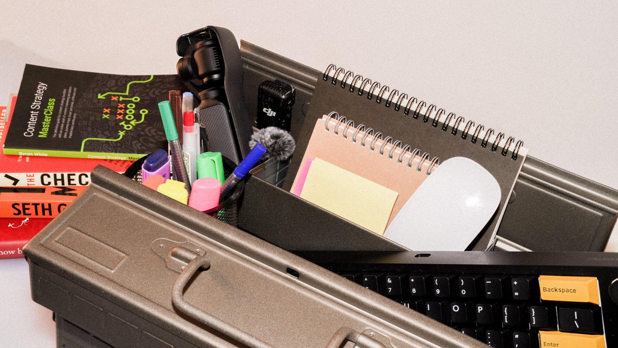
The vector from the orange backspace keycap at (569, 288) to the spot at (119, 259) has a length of 27.3 cm.
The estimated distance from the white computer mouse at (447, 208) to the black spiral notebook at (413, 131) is 6.5 cm.
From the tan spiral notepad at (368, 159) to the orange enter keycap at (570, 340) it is 18.7 cm.
